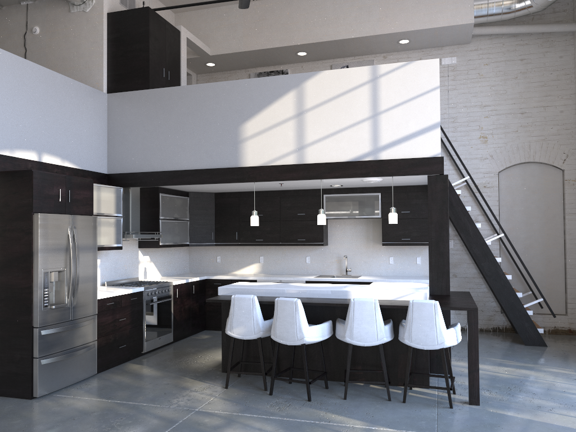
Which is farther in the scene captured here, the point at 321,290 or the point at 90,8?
the point at 90,8

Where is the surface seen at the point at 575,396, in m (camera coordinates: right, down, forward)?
(2.70, 1.62, 4.70)

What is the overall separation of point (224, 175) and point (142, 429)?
3.22m

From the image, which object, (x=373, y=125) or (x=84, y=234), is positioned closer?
(x=84, y=234)

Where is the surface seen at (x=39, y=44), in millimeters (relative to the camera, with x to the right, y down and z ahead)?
(-3556, -2571, 7143)

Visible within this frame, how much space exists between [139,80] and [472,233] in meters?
5.08

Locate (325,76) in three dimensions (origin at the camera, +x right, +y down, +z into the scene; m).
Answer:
(0.44, -1.75, 5.93)

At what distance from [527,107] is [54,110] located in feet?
22.2

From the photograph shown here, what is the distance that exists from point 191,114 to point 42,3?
2.95 metres

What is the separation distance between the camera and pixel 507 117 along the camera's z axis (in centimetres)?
786

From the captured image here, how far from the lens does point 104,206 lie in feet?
20.3

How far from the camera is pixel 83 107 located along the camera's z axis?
20.9 feet

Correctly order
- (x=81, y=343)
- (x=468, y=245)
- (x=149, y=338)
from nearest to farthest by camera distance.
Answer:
1. (x=81, y=343)
2. (x=149, y=338)
3. (x=468, y=245)

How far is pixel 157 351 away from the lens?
669cm

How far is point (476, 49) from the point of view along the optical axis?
26.3 feet

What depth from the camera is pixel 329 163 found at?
587 centimetres

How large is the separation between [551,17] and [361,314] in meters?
6.10

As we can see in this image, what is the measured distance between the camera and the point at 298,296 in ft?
17.6

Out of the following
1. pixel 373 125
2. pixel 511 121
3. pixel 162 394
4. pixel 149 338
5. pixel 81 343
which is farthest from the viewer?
pixel 511 121

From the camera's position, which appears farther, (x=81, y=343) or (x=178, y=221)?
(x=178, y=221)

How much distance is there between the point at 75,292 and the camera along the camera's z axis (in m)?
5.15

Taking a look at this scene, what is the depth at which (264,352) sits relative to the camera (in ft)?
17.9

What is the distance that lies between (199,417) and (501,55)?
7.01 m
